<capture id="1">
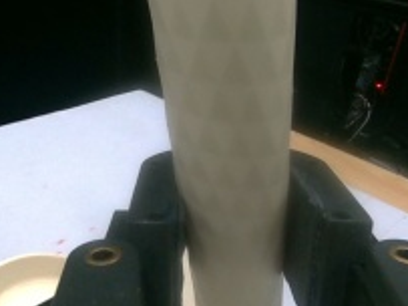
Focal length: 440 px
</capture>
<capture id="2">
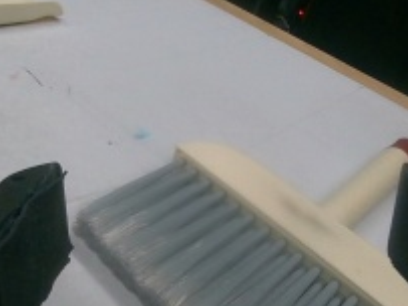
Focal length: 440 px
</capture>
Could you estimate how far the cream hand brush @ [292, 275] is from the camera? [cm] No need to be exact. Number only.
19
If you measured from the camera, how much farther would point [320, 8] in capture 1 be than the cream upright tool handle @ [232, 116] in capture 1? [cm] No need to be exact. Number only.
125
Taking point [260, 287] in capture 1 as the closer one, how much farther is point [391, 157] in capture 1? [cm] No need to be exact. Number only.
183
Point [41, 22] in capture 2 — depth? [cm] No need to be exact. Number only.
36
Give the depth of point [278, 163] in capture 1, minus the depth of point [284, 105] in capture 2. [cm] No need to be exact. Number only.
-28
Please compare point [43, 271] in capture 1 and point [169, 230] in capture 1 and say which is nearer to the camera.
point [169, 230] in capture 1
